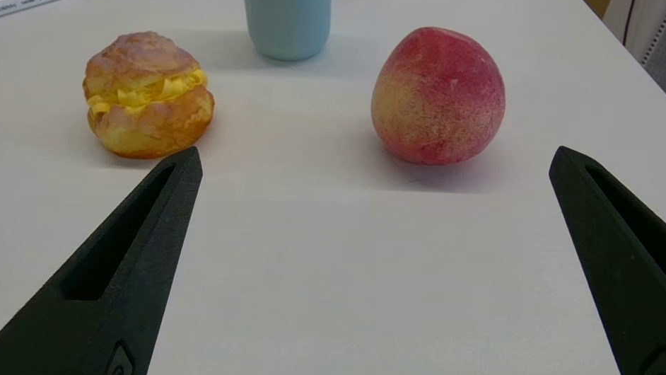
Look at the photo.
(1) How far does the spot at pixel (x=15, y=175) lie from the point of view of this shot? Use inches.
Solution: Around 11.3 in.
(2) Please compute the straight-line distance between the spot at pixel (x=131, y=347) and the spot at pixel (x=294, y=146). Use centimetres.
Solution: Around 24.3 cm.
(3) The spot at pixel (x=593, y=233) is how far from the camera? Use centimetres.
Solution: Around 10.7 cm.
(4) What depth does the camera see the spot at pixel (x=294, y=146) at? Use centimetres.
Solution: Around 32.0 cm.
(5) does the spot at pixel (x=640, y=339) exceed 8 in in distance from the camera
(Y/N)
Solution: N.
